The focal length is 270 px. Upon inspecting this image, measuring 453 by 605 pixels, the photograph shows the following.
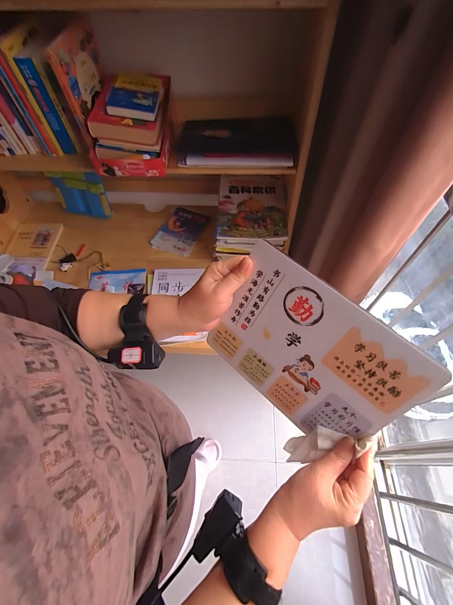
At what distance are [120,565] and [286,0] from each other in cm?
78.6

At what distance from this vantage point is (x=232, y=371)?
1.367 m

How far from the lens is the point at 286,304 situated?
318 millimetres

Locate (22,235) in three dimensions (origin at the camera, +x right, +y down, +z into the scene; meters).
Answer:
(-0.751, -0.246, 1.006)

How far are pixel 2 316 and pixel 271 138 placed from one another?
708 millimetres

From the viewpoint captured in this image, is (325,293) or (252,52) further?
(252,52)

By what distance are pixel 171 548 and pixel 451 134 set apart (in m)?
0.700

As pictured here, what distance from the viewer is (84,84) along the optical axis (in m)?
0.619

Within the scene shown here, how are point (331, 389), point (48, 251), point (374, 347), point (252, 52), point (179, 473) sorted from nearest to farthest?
point (374, 347)
point (331, 389)
point (179, 473)
point (252, 52)
point (48, 251)

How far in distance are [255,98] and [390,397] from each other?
834mm

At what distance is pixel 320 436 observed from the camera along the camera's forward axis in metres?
0.331

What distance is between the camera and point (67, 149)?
739mm

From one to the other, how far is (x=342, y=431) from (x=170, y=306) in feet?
0.849

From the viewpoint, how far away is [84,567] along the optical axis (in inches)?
6.87

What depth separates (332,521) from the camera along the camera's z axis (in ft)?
0.937

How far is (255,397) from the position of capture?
4.401 ft

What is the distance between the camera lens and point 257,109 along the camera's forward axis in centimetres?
79.6

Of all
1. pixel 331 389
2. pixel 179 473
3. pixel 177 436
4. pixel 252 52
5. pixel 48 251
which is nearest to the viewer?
pixel 331 389

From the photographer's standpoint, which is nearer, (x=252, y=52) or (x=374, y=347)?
(x=374, y=347)

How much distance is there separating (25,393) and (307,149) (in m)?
0.741

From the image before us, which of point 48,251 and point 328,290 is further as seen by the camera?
point 48,251

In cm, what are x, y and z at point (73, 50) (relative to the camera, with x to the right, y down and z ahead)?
(-32.4, -53.3, 58.1)

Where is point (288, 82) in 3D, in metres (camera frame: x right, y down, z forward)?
(0.166, -0.588, 0.732)
